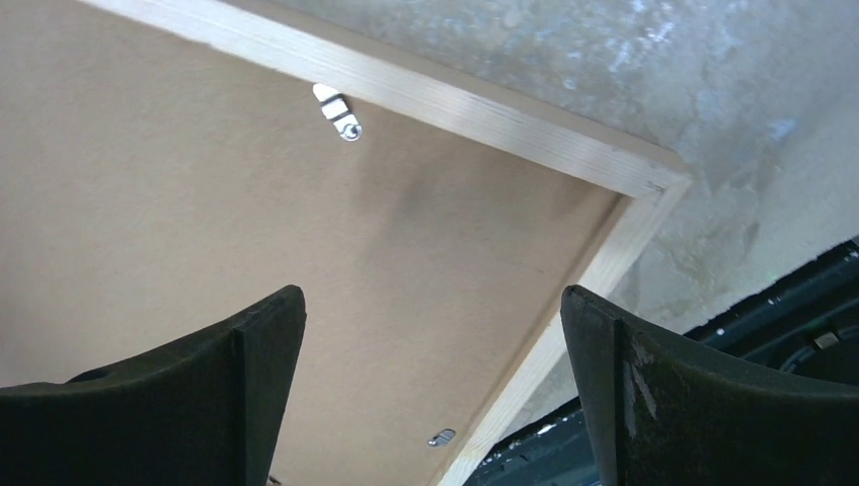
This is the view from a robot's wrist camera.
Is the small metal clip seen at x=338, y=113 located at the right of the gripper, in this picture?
No
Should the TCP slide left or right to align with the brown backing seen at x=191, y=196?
Left
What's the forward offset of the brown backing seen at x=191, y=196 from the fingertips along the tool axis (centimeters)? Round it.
5 cm
